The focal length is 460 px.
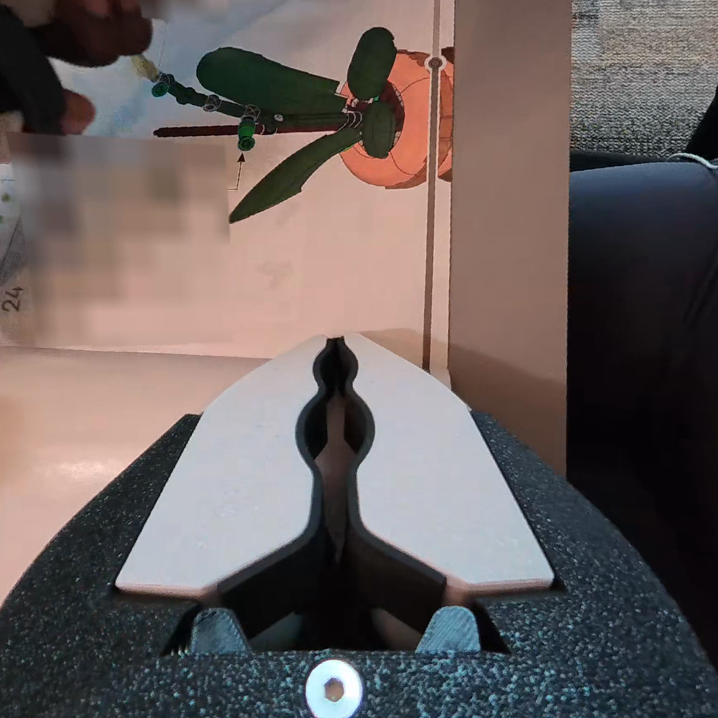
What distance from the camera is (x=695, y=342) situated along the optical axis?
254 mm

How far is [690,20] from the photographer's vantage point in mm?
1017

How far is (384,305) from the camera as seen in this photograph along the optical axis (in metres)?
0.149

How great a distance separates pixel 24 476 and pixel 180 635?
0.118m

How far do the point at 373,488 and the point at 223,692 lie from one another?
3.7cm

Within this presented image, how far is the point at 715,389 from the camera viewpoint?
0.234 m

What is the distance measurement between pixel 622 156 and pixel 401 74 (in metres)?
0.328

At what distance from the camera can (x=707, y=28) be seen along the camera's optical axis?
1.009 meters

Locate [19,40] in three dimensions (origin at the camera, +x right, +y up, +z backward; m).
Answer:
(-0.080, 0.074, -0.106)

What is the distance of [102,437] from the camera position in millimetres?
142

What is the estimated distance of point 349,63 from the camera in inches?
6.91

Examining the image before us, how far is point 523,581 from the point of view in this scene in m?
0.065

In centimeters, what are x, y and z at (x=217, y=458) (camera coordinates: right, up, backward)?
(-2.7, -1.9, -8.3)

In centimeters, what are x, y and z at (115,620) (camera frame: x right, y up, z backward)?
(-3.2, -3.5, -5.8)

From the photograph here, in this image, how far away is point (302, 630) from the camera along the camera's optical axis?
12.4 cm
